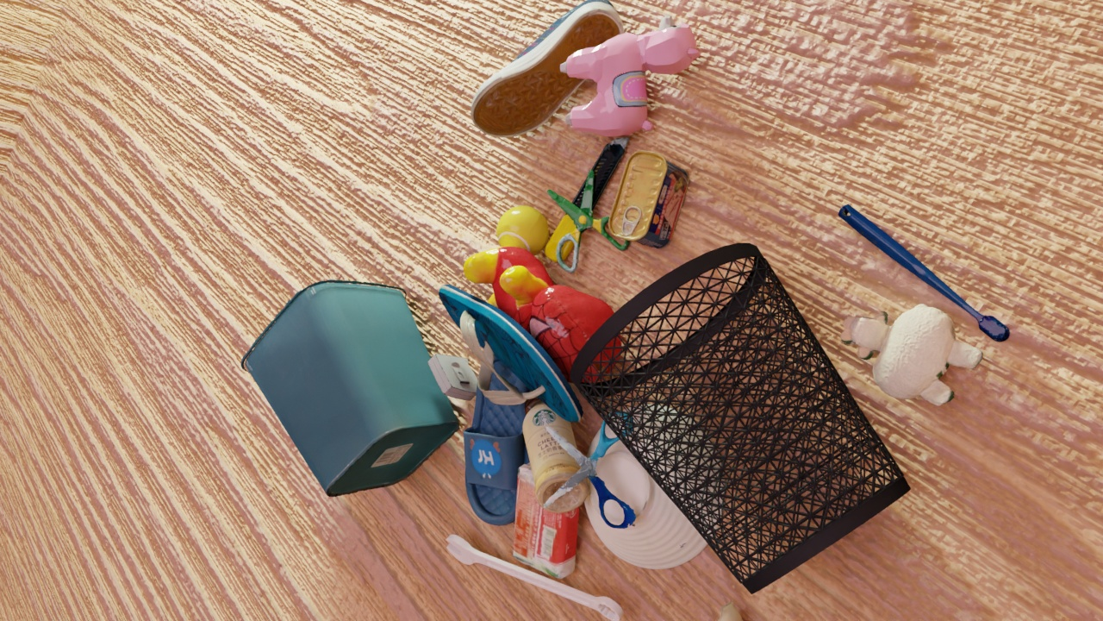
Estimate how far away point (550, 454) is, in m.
0.856
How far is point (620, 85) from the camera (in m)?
0.879
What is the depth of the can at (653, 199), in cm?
88.3
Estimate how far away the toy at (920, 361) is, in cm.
70.4
